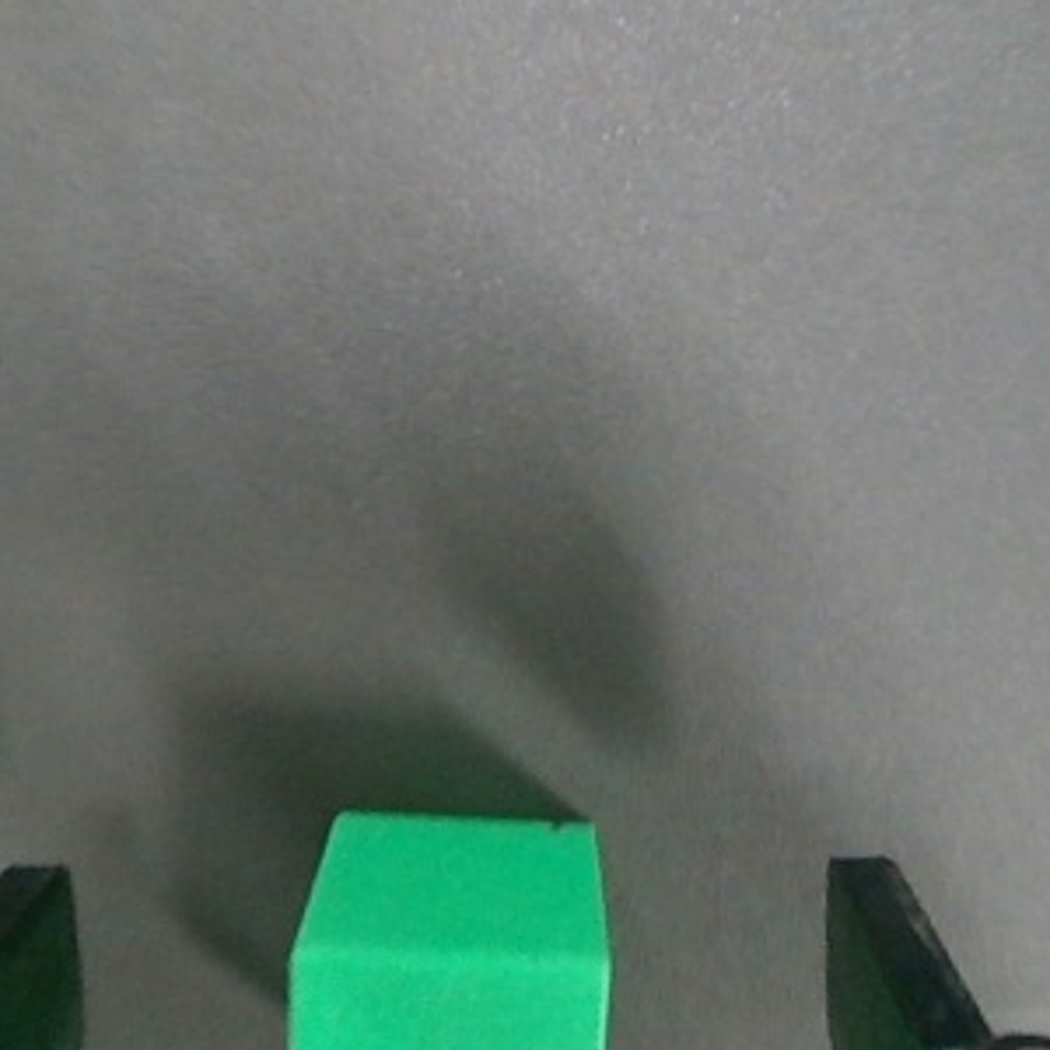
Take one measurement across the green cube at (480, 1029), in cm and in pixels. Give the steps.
Physical size ≈ 3.3 cm
Endpoints: (292, 1022), (604, 1035)
Apparent size = √((604 - 292)² + (1035 - 1022)²) = 312 px
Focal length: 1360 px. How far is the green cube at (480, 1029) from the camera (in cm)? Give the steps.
Distance = focal length · physical size / apparent size = 1360 · 3.3 / 312 = 14.4 cm
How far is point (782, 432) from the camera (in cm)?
16.9
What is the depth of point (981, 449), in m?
0.170
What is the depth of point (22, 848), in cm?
17.5
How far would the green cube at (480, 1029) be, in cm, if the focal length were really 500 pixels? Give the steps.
Distance = focal length · physical size / apparent size = 500 · 3.3 / 312 = 5.3 cm
